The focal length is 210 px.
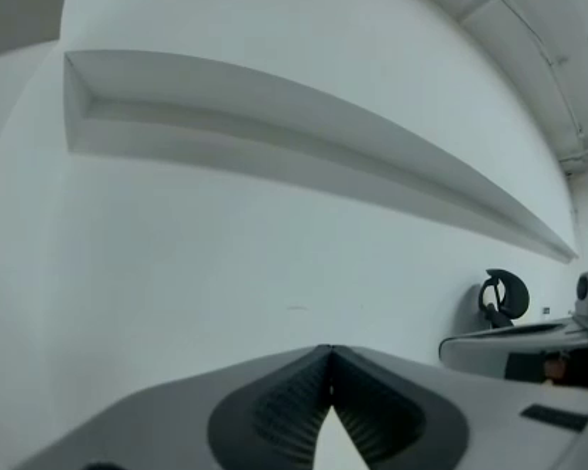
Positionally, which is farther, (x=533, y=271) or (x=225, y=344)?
(x=533, y=271)

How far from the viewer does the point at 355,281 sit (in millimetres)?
497

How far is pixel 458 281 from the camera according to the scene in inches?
24.05

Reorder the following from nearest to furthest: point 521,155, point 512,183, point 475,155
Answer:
1. point 475,155
2. point 512,183
3. point 521,155

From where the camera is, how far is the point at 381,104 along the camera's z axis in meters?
0.417

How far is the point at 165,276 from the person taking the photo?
390 mm

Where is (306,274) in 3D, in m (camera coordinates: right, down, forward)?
(0.025, 0.088, 0.466)

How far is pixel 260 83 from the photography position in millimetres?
372

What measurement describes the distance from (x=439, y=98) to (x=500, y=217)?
74.4 centimetres

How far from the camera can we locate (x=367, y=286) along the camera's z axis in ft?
1.654

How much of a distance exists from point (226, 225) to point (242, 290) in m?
0.135

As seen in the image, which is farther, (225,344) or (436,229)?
(436,229)

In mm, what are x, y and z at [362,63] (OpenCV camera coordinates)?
(151, -426, 427)

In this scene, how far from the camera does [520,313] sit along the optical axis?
1.347 feet

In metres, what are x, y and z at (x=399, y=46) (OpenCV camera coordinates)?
(0.311, -0.621, 0.508)

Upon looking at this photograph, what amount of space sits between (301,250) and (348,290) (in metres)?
0.150

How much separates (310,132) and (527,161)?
139.4 centimetres

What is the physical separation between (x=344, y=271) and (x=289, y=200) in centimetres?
21.1

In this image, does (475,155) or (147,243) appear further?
(475,155)

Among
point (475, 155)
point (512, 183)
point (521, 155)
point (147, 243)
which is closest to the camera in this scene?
point (147, 243)

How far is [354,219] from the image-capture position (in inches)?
20.54

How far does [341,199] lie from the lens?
51.9cm

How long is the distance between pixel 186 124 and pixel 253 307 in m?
0.422
